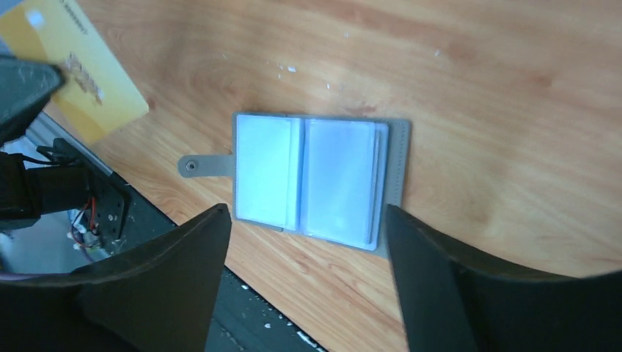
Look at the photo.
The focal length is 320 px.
Are the gripper fingertips closer than 30 cm to the yellow credit card at <48, 33>?
A: Yes
B: No
Answer:
A
